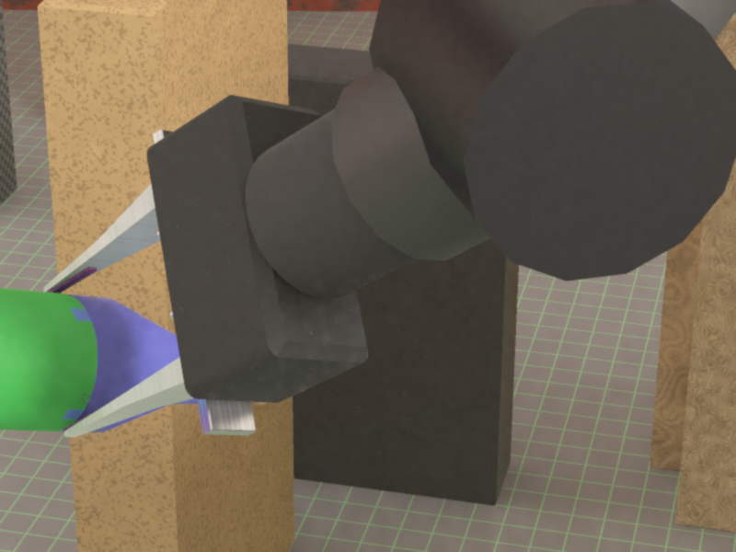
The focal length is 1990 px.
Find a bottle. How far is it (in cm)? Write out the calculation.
Position in the image: (73, 358)
Edge pixels: (89, 296), (89, 414)
Apparent span = 414 - 296 = 118 px
Physical span ≈ 5.2 cm
Depth = focal length * physical span / apparent span = 1990 * 5.2 / 118 = 87.7 cm
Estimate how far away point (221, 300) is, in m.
0.75
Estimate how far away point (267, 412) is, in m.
2.17
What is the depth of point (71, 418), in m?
0.85
